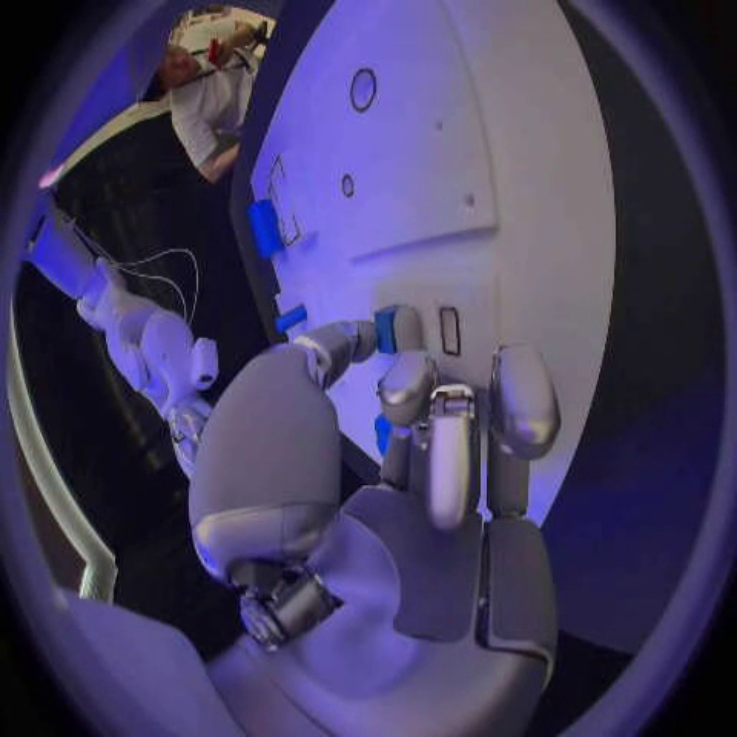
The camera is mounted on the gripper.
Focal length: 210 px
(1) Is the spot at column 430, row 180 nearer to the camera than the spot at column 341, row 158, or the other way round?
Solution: spot at column 430, row 180
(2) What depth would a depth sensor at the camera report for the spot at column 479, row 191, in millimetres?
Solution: 69
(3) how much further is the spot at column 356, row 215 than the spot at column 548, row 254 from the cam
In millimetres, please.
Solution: 64
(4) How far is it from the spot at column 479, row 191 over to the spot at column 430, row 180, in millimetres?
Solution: 24
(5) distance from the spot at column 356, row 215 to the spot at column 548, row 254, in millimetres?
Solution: 113
